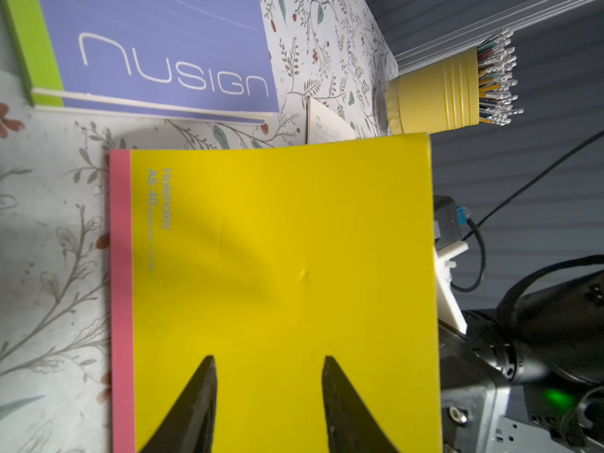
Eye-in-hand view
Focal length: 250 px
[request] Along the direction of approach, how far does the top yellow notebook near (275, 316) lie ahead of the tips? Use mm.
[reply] 20 millimetres
